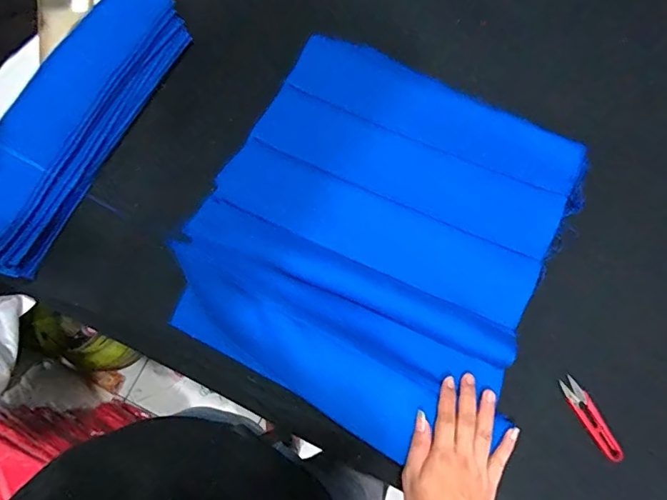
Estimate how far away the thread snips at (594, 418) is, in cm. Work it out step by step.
Edge pixels: (565, 375), (622, 460)
True size: about 12.4 cm
Size in pixels = sqrt((622 - 565)^2 + (460 - 375)^2) = 102 px
Focal length: about 450 px
Distance from the camera = focal length * true size / size in pixels = 450 * 12.4 / 102 = 54.7 cm
